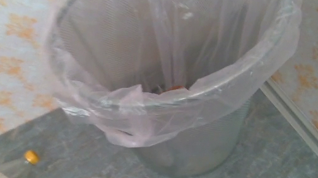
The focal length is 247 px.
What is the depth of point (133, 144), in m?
0.270
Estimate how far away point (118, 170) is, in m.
0.488
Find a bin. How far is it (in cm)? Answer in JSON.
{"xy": [191, 153], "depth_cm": 34.6}
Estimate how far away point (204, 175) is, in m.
0.436
